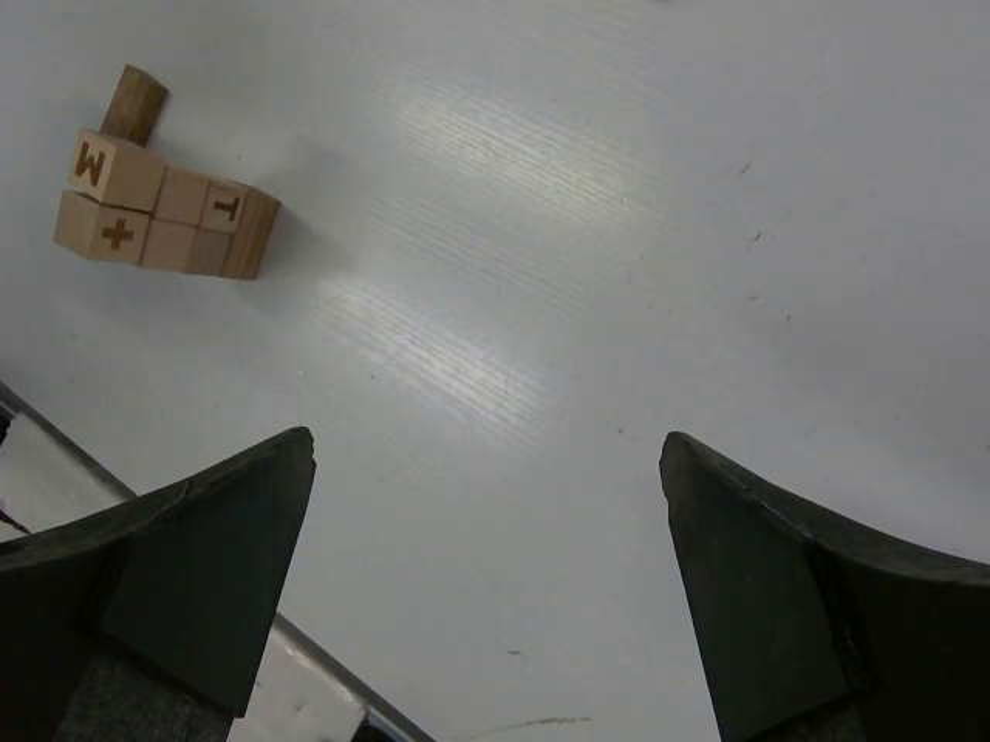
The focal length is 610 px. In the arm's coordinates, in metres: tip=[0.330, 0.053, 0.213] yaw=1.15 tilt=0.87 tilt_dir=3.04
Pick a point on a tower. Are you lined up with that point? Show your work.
Tower: pixel (161, 209)
Spot straight below the gripper: (631, 380)
Gap right in the image ≈ -0.244 m
Gap up in the image ≈ 0.096 m
Image right, in the arm's axes = (cos(yaw), sin(yaw)) = (cos(1.15), sin(1.15)) = (0.408, 0.913)
Image up, in the arm's axes = (-sin(yaw), cos(yaw)) = (-0.913, 0.408)
Move = gap right × image right + gap up × image up = -0.244 × (0.408, 0.913) + 0.096 × (-0.913, 0.408) = (-0.187, -0.184) m
Target = tip + move = (0.330, 0.053) + (-0.187, -0.184) = (0.143, -0.131) m
Length of the move = √((-0.187)² + (-0.184)²) = 0.262 m
Lined up (within 0.02 m)? 0.262 ≥ 0.02, so no
